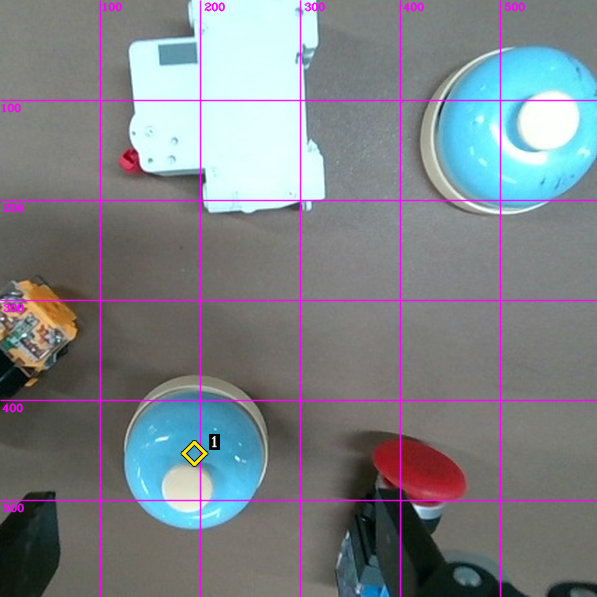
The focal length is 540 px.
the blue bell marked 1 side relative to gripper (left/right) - left
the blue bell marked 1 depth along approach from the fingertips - 5 cm
